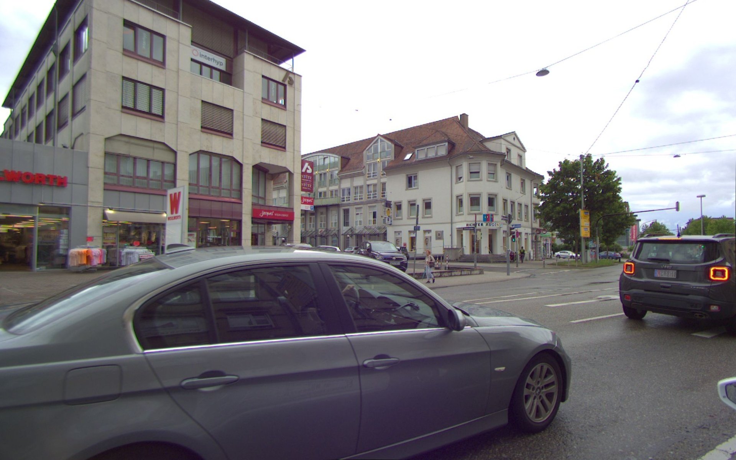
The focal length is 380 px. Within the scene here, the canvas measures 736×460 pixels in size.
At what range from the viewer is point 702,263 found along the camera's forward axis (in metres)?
6.31

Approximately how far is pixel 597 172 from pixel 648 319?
3459cm

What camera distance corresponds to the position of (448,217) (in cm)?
4230

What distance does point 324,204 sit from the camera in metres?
57.1

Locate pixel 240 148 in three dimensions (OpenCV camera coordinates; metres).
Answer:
(-8.74, -5.47, 25.36)

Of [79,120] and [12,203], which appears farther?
[79,120]

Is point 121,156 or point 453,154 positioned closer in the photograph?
point 121,156

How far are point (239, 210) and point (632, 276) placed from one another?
898 inches

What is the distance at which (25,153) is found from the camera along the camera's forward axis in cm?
1714

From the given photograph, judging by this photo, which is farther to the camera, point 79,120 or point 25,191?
point 79,120

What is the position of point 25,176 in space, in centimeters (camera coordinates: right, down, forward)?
(-1559, -244, 1704)

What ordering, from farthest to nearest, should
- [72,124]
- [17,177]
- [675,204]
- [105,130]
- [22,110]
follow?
[675,204], [22,110], [72,124], [105,130], [17,177]

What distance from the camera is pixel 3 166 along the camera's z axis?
1648 cm

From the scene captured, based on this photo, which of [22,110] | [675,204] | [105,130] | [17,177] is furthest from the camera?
[675,204]

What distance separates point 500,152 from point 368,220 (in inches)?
761

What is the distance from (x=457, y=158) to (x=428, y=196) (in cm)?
562

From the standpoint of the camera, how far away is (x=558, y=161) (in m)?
38.4

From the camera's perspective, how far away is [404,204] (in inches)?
1820

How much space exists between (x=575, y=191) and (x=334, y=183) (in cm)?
3190

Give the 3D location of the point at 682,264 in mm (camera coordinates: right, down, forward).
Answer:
(5350, 521, 6478)

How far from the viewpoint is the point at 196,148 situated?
23.3m

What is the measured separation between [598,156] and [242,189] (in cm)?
3372

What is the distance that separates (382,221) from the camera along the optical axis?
164 ft
